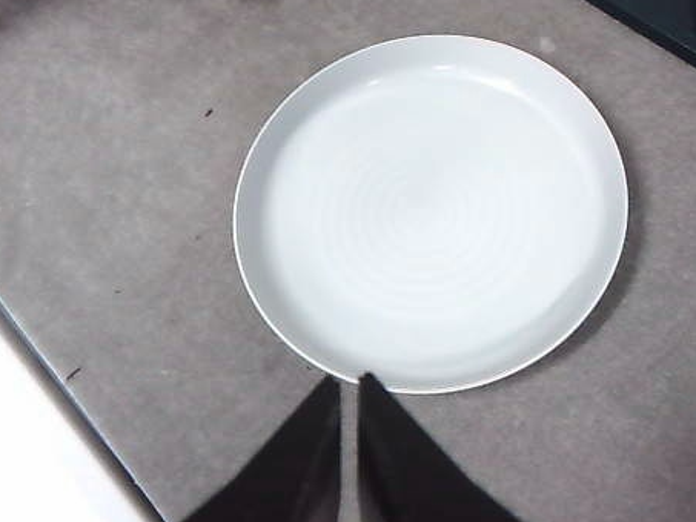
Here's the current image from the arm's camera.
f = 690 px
what is distance of the spot at pixel (x=320, y=204) to the camera
Report lengths in inches. Round it. Tell me briefly.
=> Roughly 14 in.
what is distance of the spot at pixel (x=254, y=74) to the camera
Report lengths in inches. Round it. Tell me briefly.
=> Roughly 16 in.
what is distance of the spot at pixel (x=363, y=191) to the camera
Report lengths in inches. Round it. Tell me briefly.
=> Roughly 14 in.
what is distance of the spot at pixel (x=578, y=195) to the camera
Report lengths in inches. Round it. Tell me briefly.
=> Roughly 13 in.
what is distance of the spot at pixel (x=420, y=349) to the camera
Report lengths in inches. Round it. Tell me briefly.
=> Roughly 12 in.
what is distance of the spot at pixel (x=261, y=384) to the camera
Report lengths in inches. Round it. Tell me briefly.
=> Roughly 13 in.
Distance of the spot at pixel (x=202, y=71) from the lens in inches? Round it. Tell me briefly.
=> About 16 in.
